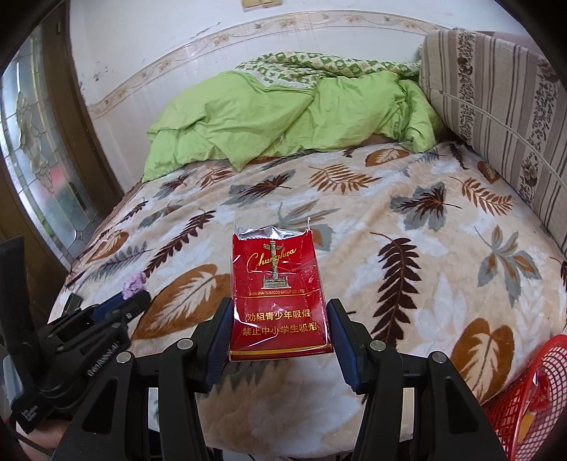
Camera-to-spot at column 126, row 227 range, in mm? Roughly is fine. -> About 484 mm
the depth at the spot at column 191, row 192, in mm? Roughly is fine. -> About 564 mm
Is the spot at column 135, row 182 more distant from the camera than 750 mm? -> Yes
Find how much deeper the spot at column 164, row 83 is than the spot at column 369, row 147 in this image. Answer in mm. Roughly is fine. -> About 143 mm
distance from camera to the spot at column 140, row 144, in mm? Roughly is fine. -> About 934 mm
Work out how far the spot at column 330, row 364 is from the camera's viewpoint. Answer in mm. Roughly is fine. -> About 179 mm
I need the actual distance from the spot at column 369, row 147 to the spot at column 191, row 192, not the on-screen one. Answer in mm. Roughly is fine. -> About 544 mm
